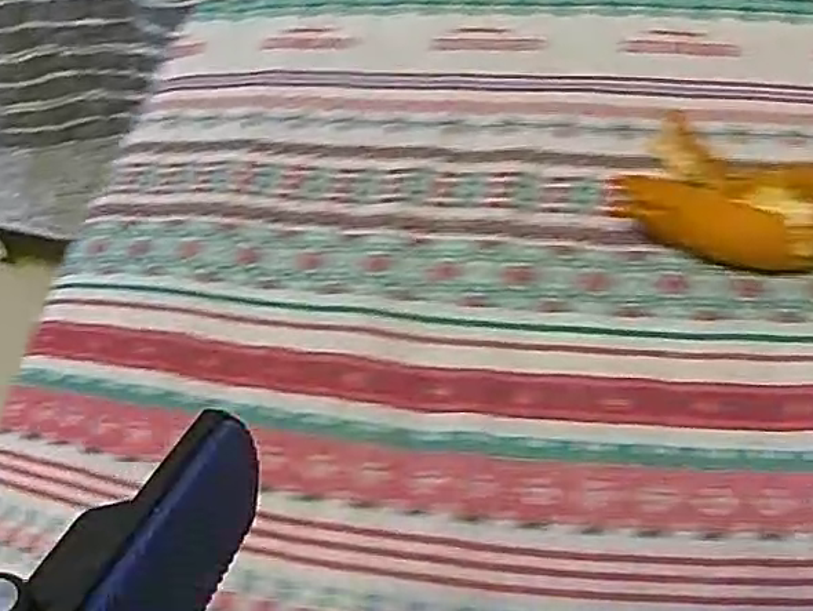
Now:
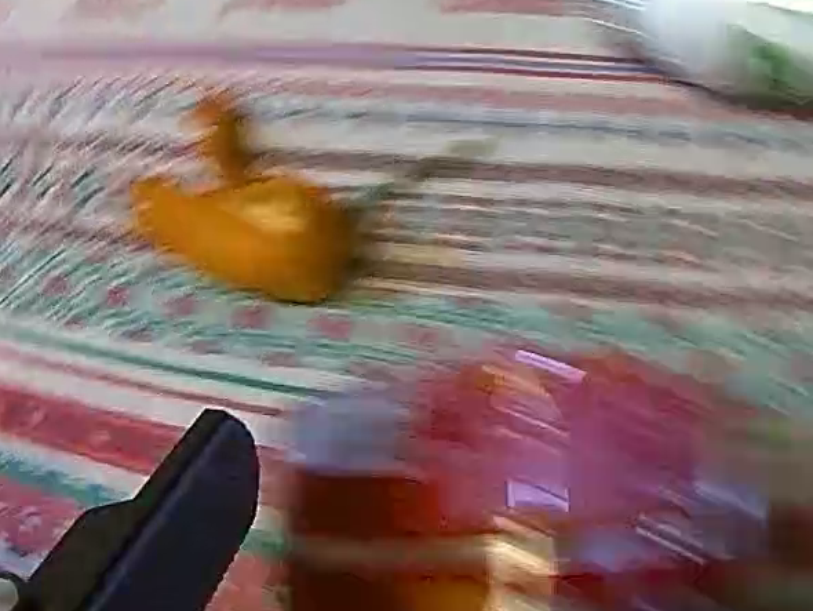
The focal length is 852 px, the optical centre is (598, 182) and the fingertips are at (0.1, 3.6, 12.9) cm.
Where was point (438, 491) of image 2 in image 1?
out of view
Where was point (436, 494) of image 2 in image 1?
out of view
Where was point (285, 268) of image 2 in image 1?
[795, 245]
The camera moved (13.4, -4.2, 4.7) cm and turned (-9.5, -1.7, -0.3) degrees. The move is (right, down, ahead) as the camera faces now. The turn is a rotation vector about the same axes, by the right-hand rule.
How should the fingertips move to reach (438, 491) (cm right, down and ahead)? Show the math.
Match in image 1: out of view, so can't triangulate
Estimated depth ≈ 13.7 cm
Right of the camera ≈ -2.7 cm
Down from the camera ≈ 5.3 cm
From the fingertips = (right, down, depth) - fingertips = (-2.7, 5.3, 13.7) - (0.1, 3.6, 12.9) = (-2.8, 1.7, 0.8) cm
Between the fingers? maybe
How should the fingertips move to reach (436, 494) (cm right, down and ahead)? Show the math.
Match in image 1: out of view, so can't triangulate
Estimated depth ≈ 13.6 cm
Right of the camera ≈ -2.8 cm
Down from the camera ≈ 5.3 cm
From the fingertips = (right, down, depth) - fingertips = (-2.8, 5.3, 13.6) - (0.1, 3.6, 12.9) = (-2.9, 1.7, 0.7) cm
Between the fingers? maybe
